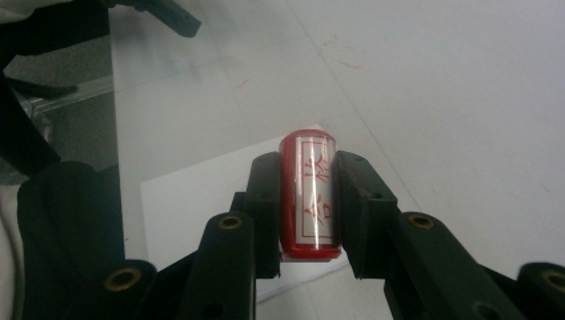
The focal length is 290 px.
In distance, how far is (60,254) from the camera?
28.0cm

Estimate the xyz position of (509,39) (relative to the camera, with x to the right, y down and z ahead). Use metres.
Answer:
(0.216, -0.114, 0.273)

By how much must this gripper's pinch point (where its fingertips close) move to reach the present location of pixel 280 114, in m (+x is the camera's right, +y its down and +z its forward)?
(-0.010, -0.045, 0.135)

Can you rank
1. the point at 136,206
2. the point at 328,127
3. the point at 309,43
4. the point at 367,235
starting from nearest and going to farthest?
the point at 367,235
the point at 136,206
the point at 328,127
the point at 309,43

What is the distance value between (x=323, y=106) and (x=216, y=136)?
0.308 feet

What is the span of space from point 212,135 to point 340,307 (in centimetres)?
15.8

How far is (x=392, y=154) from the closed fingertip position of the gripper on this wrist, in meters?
0.132

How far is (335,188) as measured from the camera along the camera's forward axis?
0.095 metres

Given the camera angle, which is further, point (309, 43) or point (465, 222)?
point (309, 43)

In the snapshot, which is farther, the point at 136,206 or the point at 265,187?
the point at 136,206

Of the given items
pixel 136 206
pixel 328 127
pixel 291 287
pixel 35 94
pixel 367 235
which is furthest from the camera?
pixel 35 94

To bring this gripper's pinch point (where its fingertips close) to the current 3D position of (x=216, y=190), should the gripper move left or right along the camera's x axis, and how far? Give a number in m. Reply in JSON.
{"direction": "left", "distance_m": 0.057}

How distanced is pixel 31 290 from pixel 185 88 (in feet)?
0.759

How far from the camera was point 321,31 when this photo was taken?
29.7cm

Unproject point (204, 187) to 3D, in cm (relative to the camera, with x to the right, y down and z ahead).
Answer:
(-5.7, 2.1, 21.5)

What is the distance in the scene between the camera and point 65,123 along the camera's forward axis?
947 mm

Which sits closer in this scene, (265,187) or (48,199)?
(265,187)

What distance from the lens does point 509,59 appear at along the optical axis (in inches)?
10.23

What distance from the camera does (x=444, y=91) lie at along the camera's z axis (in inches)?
9.71

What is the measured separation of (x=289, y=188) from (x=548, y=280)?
6.4cm

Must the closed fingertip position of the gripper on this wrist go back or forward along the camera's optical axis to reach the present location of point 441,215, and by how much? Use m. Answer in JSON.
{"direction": "forward", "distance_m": 0.082}

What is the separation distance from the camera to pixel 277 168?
9.6cm

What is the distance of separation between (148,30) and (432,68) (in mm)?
293

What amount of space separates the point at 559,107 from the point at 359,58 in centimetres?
16.4

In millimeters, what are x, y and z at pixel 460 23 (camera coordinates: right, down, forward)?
(179, -137, 289)

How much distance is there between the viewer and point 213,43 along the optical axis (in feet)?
0.978

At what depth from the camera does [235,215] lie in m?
0.073
